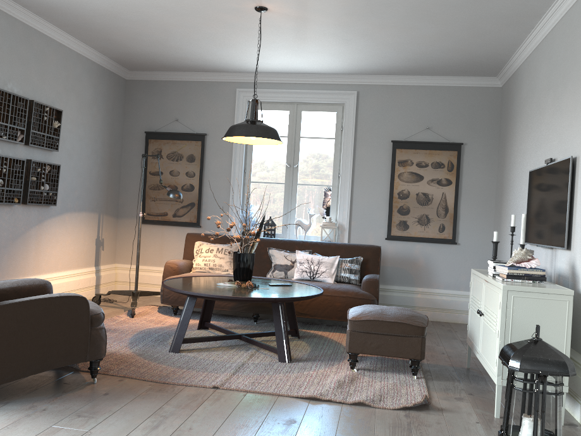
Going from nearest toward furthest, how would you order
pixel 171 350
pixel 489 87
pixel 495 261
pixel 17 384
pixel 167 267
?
1. pixel 17 384
2. pixel 495 261
3. pixel 171 350
4. pixel 167 267
5. pixel 489 87

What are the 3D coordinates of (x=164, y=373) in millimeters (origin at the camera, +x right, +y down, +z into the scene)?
(-812, 999, 3598)

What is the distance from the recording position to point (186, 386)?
3.40 m

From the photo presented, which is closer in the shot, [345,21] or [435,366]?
[435,366]

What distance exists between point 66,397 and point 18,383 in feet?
1.35

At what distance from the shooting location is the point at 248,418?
116 inches

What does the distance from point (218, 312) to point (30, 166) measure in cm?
235

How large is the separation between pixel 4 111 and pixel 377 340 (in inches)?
141

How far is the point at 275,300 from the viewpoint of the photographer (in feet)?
13.1

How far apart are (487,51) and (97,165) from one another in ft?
14.2

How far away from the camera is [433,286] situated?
635 centimetres

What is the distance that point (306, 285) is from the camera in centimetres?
486

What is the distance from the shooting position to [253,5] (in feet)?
14.7

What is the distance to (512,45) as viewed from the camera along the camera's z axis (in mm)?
5098

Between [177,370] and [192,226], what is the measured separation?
3.24m

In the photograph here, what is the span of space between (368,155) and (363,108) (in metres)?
0.55

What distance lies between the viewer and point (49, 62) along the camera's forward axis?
539 cm

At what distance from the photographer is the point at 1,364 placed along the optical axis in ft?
9.72

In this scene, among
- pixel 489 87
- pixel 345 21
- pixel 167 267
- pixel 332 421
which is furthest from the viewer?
pixel 489 87

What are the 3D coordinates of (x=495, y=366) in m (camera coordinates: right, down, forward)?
(1.18, 0.86, 3.24)

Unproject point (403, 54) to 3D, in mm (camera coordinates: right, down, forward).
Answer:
(1115, -1616, 5559)

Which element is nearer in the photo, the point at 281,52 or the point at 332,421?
the point at 332,421

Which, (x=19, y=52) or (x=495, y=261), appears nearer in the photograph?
(x=495, y=261)
